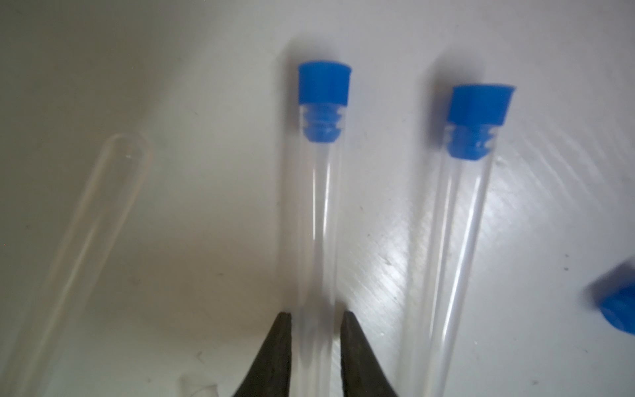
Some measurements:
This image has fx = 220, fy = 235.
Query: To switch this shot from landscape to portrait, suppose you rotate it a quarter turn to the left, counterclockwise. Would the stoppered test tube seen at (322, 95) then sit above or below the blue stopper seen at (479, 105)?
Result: below
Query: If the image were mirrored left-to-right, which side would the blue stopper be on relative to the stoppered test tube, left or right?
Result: left
